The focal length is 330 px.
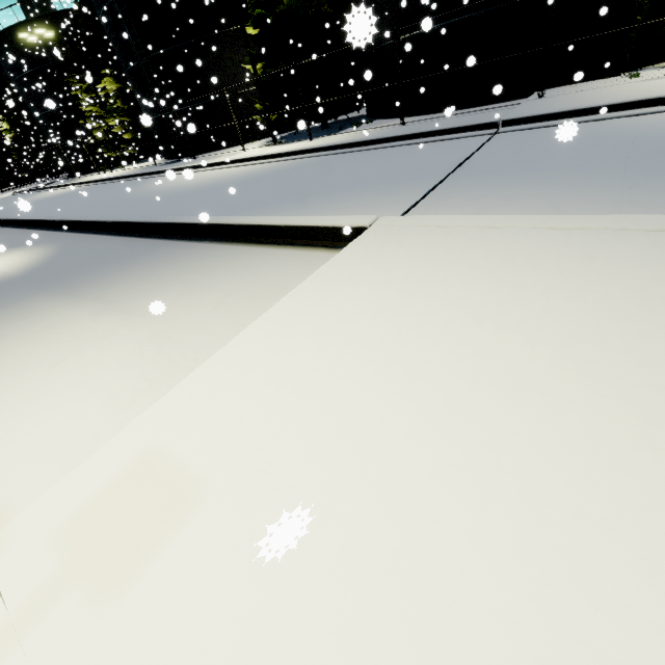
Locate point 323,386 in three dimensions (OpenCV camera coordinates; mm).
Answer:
(-67, 405, 2518)

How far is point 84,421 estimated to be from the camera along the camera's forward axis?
306 cm

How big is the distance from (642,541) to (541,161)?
7320 millimetres

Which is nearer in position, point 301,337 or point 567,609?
point 567,609

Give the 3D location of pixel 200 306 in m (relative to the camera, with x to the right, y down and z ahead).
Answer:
(-2.02, -0.40, 5.06)

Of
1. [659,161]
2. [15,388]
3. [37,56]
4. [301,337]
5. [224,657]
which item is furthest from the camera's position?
[37,56]

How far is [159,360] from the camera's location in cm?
387

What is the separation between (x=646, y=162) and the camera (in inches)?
213

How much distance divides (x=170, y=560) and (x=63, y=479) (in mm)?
1210

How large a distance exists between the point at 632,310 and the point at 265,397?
2.82 metres

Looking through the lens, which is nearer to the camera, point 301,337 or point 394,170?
point 301,337

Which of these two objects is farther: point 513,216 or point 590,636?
point 513,216

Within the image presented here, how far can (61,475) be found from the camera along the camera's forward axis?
101 inches

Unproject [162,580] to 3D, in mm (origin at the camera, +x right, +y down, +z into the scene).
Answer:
(-854, 1245, 1671)

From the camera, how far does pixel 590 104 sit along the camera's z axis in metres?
8.48

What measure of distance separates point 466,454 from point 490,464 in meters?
0.13

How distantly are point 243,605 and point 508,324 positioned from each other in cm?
249

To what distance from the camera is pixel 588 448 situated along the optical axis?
1.74 metres

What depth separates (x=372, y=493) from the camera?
1.79 meters

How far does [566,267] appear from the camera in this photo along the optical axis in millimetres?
3055

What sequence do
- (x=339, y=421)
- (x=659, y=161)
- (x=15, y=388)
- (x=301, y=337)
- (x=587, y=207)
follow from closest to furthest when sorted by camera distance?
(x=339, y=421), (x=301, y=337), (x=15, y=388), (x=587, y=207), (x=659, y=161)

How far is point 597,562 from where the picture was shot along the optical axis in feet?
4.47

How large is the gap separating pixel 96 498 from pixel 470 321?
9.77 feet
